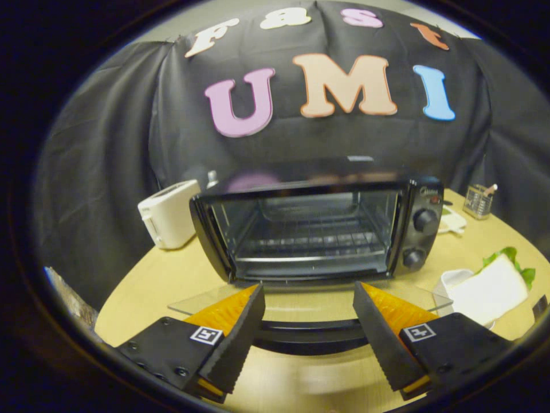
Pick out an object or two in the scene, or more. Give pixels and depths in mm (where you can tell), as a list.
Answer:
- small wire holder [479,201]
- wooden table [171,275]: 370 mm
- black toaster oven [320,229]
- white pop-up toaster [168,215]: 461 mm

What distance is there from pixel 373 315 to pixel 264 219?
1.277 ft

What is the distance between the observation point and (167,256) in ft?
1.488

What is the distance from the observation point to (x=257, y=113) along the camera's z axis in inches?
24.64

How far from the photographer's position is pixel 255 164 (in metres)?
0.726

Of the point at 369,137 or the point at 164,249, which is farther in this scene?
the point at 369,137

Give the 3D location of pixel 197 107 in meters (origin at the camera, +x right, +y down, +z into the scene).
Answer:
(-0.356, -0.478, 0.651)

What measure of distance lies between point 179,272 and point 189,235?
6.57 inches

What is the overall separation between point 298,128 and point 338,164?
0.399m

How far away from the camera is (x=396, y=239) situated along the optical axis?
213 millimetres

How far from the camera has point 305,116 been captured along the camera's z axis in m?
0.593

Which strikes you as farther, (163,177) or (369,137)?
(163,177)

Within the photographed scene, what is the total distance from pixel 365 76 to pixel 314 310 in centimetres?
79.7

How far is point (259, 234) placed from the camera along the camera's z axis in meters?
0.403

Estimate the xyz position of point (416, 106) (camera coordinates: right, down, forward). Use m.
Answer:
(0.503, -0.455, 0.463)

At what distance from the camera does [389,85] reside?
0.454 meters

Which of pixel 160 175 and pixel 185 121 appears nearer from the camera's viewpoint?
pixel 185 121

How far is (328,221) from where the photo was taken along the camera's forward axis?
413mm
